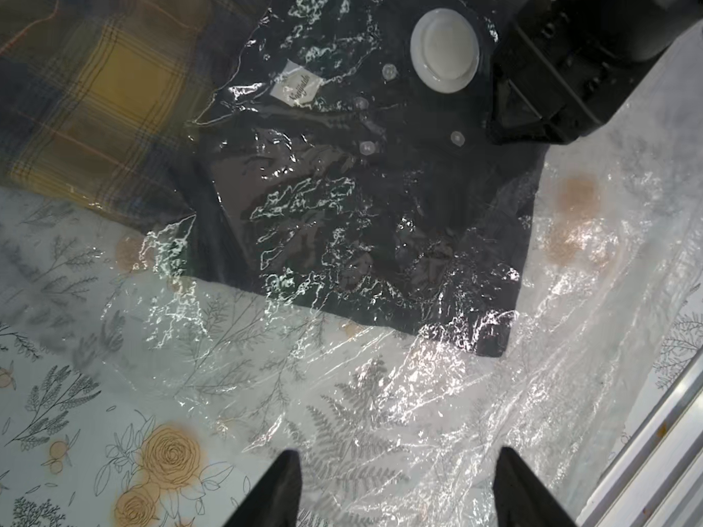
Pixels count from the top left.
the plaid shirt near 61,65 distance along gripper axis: 18.6cm
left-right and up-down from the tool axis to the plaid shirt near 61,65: left 20.8cm; up 9.7cm
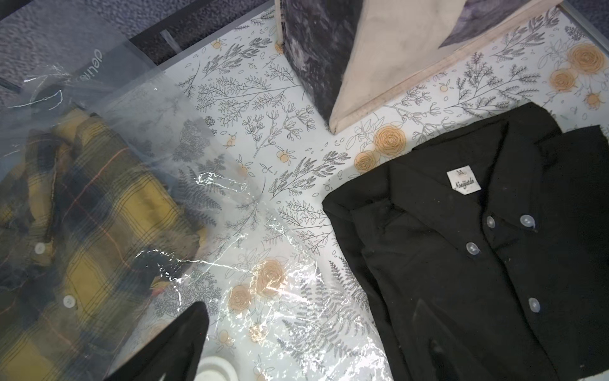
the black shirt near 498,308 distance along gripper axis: 7.0cm
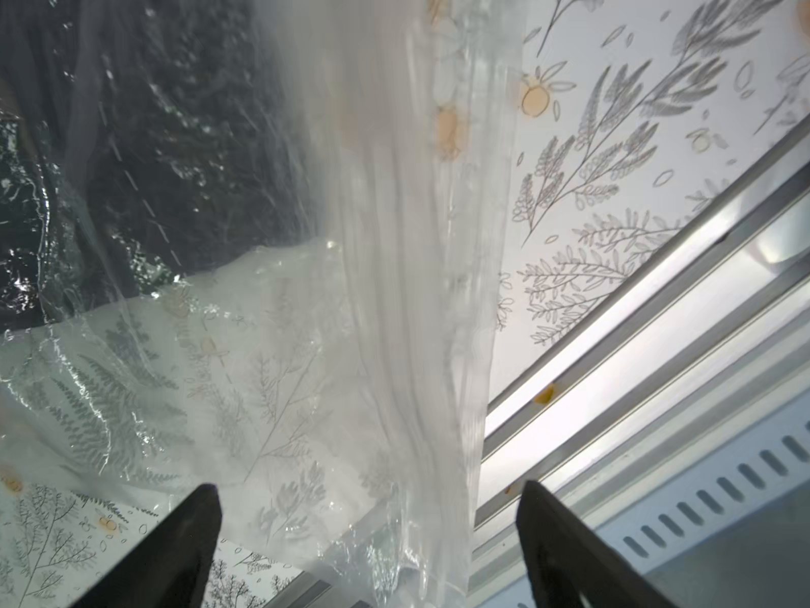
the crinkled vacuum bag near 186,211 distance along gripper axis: 11.5cm
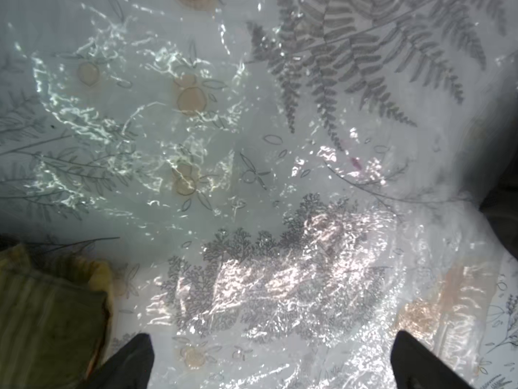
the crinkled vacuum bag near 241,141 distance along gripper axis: 5.7cm
